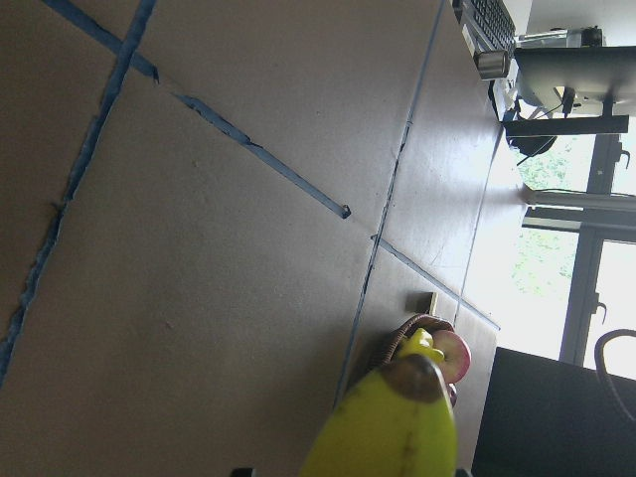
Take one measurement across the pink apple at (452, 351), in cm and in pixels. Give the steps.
Real span ~ 7.6 cm
Opposite edges: (447, 331), (459, 379)
Span in the image = sqrt((459 - 447)**2 + (379 - 331)**2) = 49 px
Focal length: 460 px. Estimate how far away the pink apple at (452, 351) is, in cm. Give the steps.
Depth = focal length * real span / span in the image = 460 * 7.6 / 49 = 71.3 cm
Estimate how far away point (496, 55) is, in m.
0.93
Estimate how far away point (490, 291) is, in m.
1.13
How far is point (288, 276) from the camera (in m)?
0.47
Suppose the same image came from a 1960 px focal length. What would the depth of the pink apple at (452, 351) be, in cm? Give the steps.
Depth = focal length * real span / span in the image = 1960 * 7.6 / 49 = 304.0 cm
